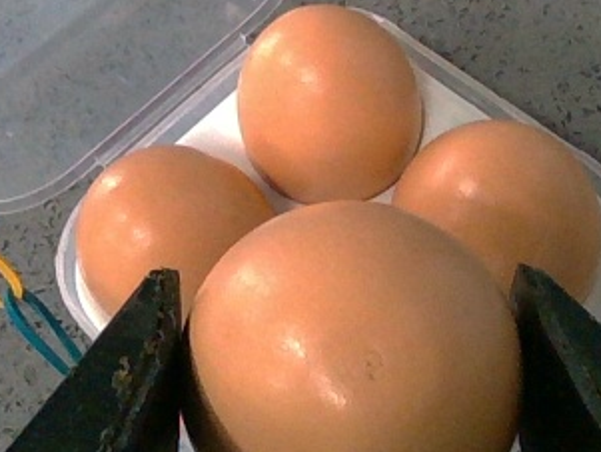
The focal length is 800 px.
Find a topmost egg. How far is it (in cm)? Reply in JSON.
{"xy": [330, 99], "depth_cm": 17.0}
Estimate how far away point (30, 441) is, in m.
0.069
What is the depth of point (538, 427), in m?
0.085
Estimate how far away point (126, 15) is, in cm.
24.9
